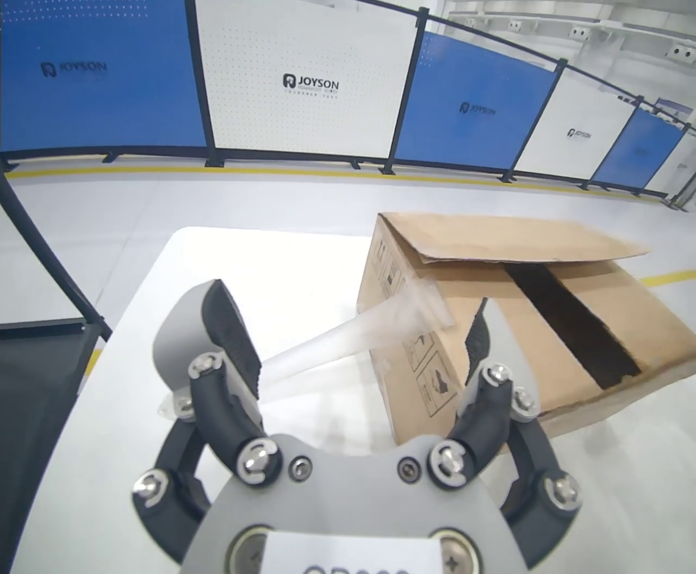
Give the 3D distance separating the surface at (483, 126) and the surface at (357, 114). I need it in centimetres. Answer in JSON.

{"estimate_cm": 121}

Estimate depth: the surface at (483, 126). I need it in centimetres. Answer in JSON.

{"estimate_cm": 234}

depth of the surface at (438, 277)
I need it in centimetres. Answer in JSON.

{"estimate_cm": 24}

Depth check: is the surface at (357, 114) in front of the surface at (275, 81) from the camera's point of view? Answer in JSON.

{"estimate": false}

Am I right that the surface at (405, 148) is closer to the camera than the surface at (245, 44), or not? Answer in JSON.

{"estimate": false}

